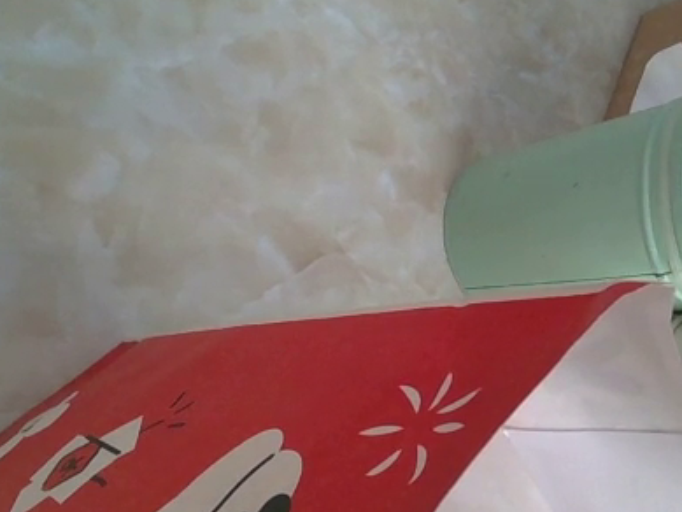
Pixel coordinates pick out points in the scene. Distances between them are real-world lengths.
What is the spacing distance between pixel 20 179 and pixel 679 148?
27.8cm

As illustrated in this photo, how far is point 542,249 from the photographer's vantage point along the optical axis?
0.355m

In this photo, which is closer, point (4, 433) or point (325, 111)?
point (4, 433)

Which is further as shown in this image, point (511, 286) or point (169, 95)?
point (511, 286)

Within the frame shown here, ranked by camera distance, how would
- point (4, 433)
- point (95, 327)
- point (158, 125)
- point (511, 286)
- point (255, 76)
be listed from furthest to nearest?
point (511, 286) > point (255, 76) > point (158, 125) > point (95, 327) > point (4, 433)

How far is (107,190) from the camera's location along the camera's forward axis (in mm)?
315

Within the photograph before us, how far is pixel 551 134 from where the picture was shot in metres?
0.481

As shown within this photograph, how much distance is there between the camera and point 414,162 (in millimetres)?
410

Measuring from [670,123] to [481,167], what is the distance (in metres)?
0.129

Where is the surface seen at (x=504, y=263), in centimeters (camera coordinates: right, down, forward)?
(9.1, 0.5, 38.1)

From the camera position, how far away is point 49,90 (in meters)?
0.307

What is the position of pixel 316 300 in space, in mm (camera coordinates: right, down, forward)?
(-12, 24, 365)

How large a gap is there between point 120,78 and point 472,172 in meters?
0.203

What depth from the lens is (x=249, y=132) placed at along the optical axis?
355 millimetres

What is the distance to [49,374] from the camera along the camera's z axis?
293 mm

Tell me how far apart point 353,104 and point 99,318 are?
179 mm

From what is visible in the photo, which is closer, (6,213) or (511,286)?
(6,213)

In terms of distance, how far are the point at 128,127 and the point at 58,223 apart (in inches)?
2.13

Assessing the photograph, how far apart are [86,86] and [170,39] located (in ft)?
0.156

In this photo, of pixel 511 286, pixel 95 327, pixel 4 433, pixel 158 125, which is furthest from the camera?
pixel 511 286

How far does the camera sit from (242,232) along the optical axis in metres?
0.347

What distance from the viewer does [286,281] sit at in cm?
35.7

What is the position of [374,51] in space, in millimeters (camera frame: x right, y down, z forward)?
(20, -116, 403)
